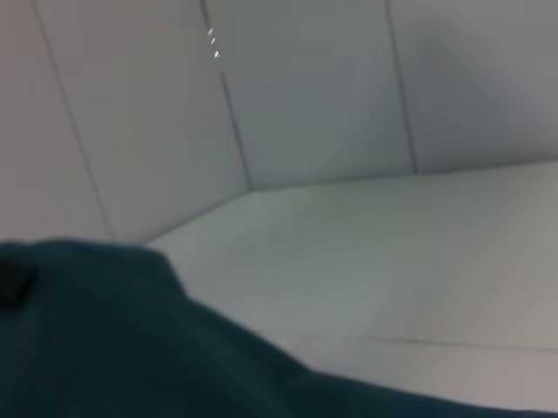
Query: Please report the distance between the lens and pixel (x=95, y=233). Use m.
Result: roughly 0.890 m
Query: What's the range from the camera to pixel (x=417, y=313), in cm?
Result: roughly 45.3 cm
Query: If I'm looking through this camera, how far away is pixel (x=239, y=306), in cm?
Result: roughly 56.3 cm
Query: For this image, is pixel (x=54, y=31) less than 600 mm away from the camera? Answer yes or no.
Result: no
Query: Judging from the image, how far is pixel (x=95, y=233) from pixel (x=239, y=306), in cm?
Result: roughly 42.8 cm
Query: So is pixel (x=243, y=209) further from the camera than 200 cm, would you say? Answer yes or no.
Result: no
